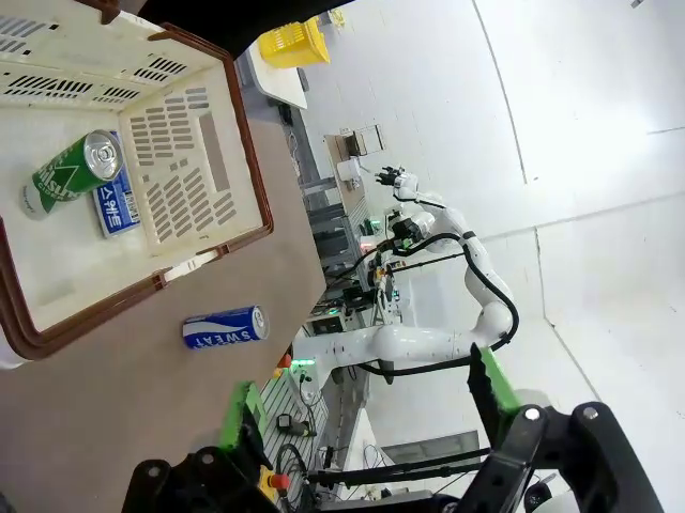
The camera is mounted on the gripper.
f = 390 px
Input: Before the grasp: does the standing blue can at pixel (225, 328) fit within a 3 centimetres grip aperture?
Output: No
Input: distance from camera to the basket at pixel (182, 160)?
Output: Approximately 494 millimetres
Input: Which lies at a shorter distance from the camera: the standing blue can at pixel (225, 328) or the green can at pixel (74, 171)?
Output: The green can
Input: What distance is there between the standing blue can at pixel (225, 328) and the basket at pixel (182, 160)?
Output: Approximately 248 millimetres
